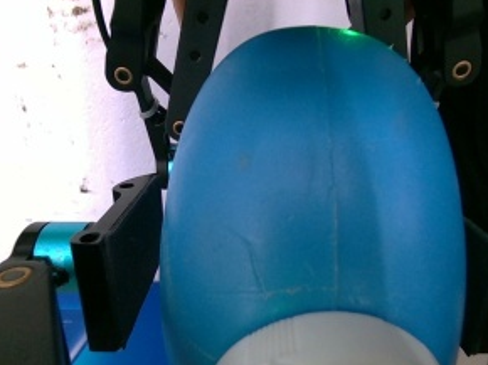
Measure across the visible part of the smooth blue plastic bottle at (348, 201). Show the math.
Real size ~ 5.4 cm
Edge pixels: (166, 214), (458, 194)
Size in pixels = sqrt((458 - 166)**2 + (214 - 194)**2) = 293 px
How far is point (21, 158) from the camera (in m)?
0.29
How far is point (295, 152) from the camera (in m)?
0.06
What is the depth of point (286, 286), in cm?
5.8
